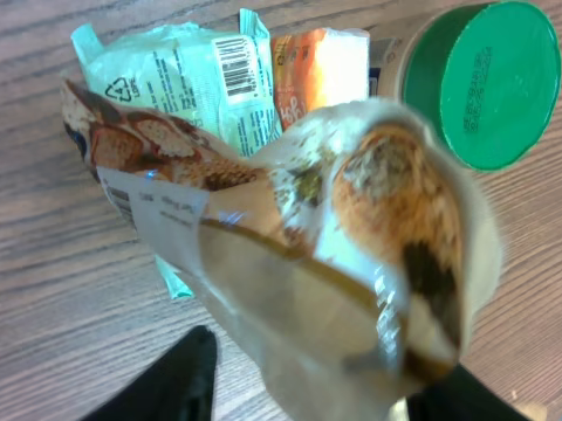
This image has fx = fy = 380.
(1) What distance is the barcode seen at (234, 48) from the robot's fingertips? Reply in plain English.
Solution: I'd put it at 12.2 cm.
(2) In the end effector's frame, what is the left/right and up/down move toward the teal packet seen at (187, 70)? Reply in plain English.
Solution: Correction is 5.1 cm left and 5.9 cm up.
(3) How far is the teal packet seen at (187, 70) beyond where the jaws currently end, along the gripper axis? Reply in plain English.
Solution: 8.4 cm more.
